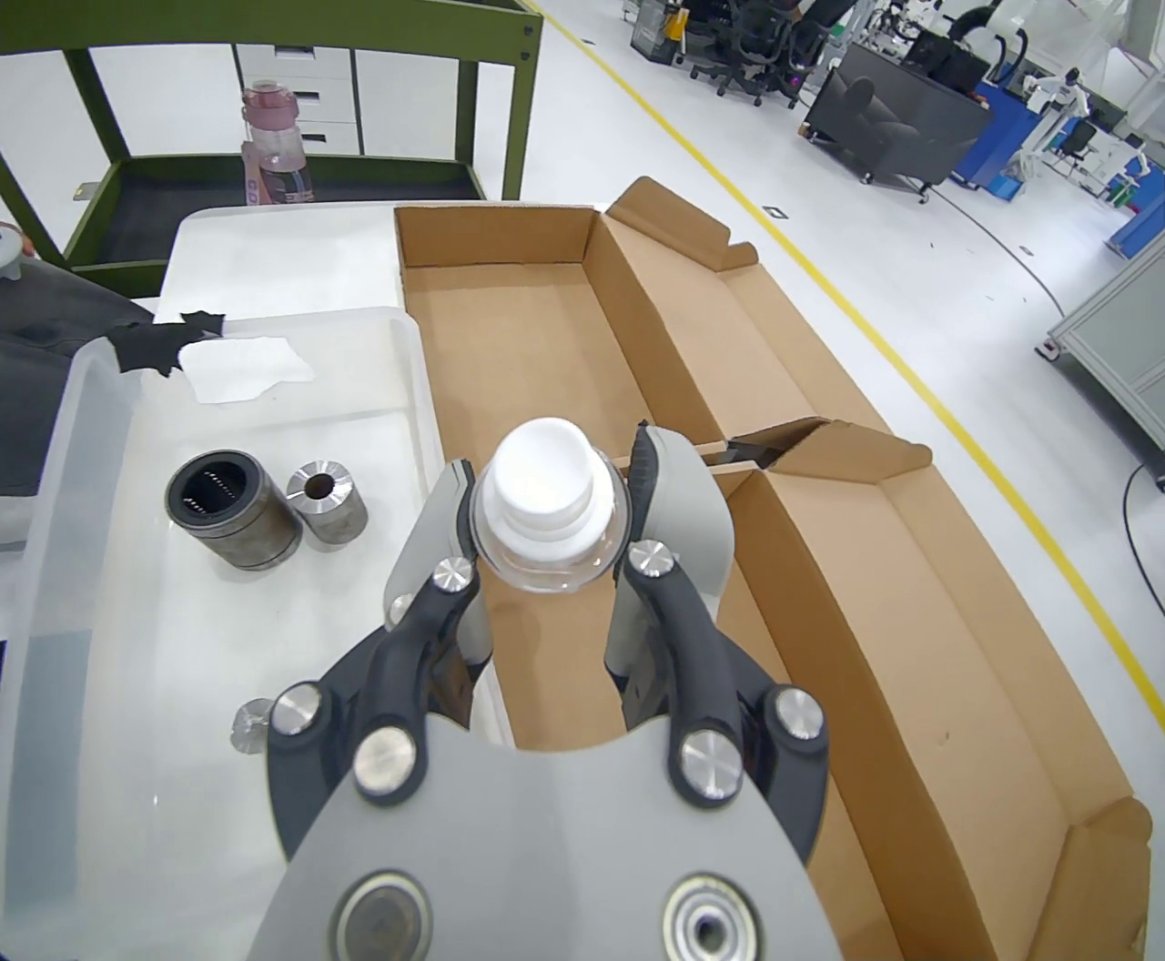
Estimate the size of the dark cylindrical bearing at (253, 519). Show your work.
Physical size: about 8.2 cm
Endpoints: (182, 466), (294, 550)
Apparent size = sqrt((294 - 182)^2 + (550 - 466)^2) = 140 px
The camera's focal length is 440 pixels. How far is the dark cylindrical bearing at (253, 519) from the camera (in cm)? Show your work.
Depth = focal length * physical size / apparent size = 440 * 8.2 / 140 = 25.8 cm
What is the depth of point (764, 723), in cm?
6.8
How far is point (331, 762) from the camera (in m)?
0.07
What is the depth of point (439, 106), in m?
1.59
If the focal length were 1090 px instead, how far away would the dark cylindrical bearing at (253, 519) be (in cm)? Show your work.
Depth = focal length * physical size / apparent size = 1090 * 8.2 / 140 = 63.8 cm
